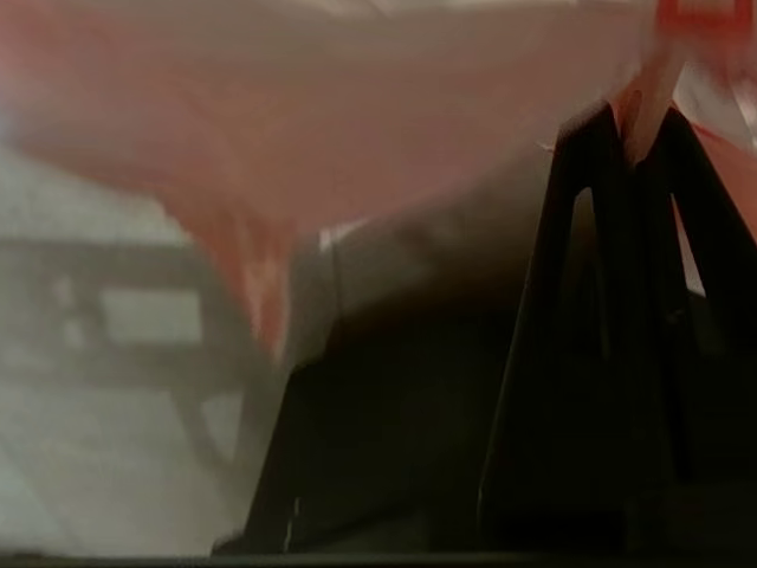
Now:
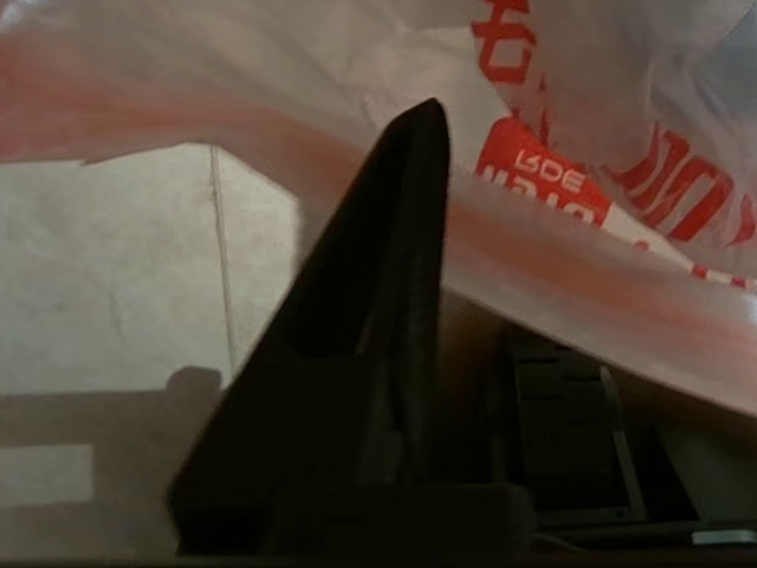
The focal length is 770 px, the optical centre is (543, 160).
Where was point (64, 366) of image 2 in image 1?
[166, 218]
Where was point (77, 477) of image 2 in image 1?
[186, 320]
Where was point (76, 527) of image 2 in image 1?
[189, 364]
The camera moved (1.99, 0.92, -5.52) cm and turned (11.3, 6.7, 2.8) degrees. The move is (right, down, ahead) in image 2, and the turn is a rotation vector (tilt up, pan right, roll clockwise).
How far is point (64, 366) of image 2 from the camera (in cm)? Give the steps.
Match in image 1: (166, 218)
Lens distortion: small
Without the rotation = (166, 218) rotated by (-11.3, -6.7, -2.8) degrees = (36, 408)
Shift in y = 408 − 366 = 42 px
Pixels from centre = 408 − 160 = 248 px
Depth = (focal length × move down − pixels from centre × move ahead) ÷ shift = (770 × 0.92 − 248 × (-5.52)) ÷ 42 = (708.4 − (-1368.96)) ÷ 42 = 2077.36 ÷ 42 = 49.5 cm
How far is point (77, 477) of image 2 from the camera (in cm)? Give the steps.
Match in image 1: (186, 320)
Lens distortion: small
Without the rotation = (186, 320) rotated by (-11.3, -6.7, -2.8) degrees = (53, 527)
Shift in y = 527 − 477 = 50 px
Pixels from centre = 527 − 160 = 367 px
Depth = (focal length × move down − pixels from centre × move ahead) ÷ shift = (770 × 0.92 − 367 × (-5.52)) ÷ 50 = (708.4 − (-2025.84)) ÷ 50 = 2734.24 ÷ 50 = 54.7 cm
